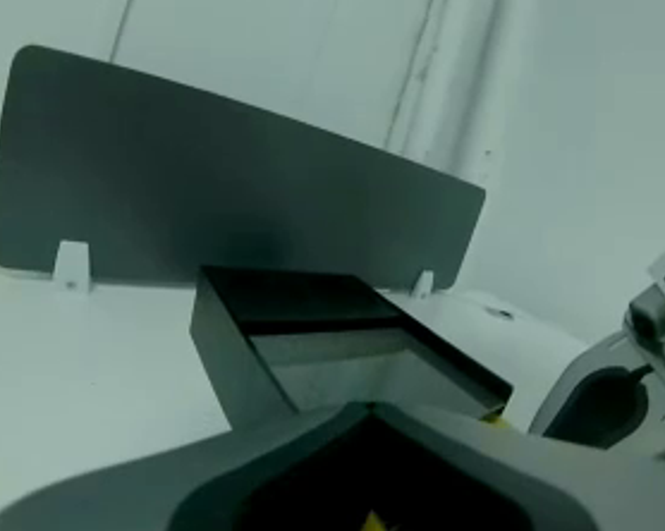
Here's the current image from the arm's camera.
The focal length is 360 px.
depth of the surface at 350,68 Estimated at 589 millimetres.
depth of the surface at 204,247 Estimated at 451 millimetres.
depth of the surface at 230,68 Estimated at 486 millimetres.
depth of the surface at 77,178 Estimated at 337 millimetres.
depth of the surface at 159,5 Estimated at 397 millimetres.
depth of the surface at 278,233 Estimated at 499 millimetres.
